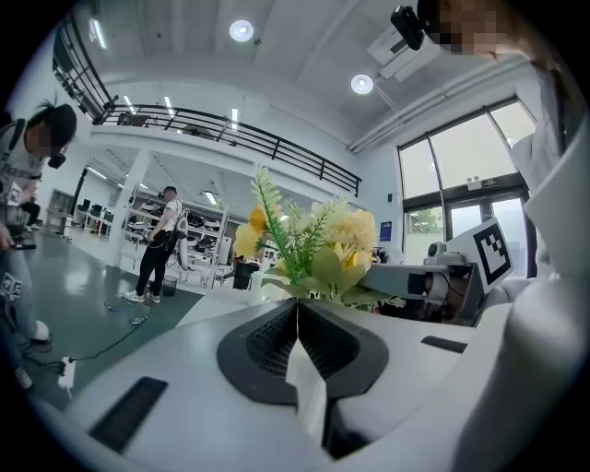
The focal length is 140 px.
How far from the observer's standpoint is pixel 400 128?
2.763 m

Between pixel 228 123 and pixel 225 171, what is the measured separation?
1271 mm

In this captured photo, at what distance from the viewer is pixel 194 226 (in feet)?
7.508

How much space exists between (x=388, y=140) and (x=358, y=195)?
193.0cm

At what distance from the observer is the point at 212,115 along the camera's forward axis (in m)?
2.394

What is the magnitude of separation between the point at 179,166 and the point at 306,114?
12.509 ft

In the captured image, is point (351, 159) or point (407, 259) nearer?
point (407, 259)

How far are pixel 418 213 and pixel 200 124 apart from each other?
5.551 meters

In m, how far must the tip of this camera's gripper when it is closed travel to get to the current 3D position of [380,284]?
0.074

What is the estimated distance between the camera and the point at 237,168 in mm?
2479

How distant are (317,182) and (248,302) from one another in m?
3.014

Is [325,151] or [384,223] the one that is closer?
[384,223]

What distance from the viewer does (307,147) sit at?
349.1 cm

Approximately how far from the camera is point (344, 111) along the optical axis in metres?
3.504

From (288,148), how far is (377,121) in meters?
3.192

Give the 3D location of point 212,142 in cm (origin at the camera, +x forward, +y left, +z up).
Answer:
(220.4, 163.4, 176.5)

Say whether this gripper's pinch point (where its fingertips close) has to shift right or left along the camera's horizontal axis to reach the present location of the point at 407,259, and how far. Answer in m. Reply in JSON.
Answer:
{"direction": "right", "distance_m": 2.461}

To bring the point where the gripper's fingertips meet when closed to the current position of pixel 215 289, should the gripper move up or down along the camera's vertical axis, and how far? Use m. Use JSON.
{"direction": "down", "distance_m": 0.329}

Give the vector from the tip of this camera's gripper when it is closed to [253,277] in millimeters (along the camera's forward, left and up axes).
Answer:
(635, 250, -198)

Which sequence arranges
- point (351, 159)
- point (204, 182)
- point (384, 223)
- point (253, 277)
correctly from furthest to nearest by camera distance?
point (351, 159) → point (204, 182) → point (384, 223) → point (253, 277)

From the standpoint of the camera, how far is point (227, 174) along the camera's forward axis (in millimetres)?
2756

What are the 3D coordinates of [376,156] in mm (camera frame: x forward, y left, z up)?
(3534, -2417, 2292)

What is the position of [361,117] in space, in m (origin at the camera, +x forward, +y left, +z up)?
(3.537, -2.156, 3.774)

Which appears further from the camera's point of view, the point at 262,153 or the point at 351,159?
the point at 351,159

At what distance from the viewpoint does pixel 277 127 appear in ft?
10.605

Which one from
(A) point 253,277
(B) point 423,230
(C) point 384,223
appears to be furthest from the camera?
(C) point 384,223

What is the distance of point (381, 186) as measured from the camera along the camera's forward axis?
10.735 ft
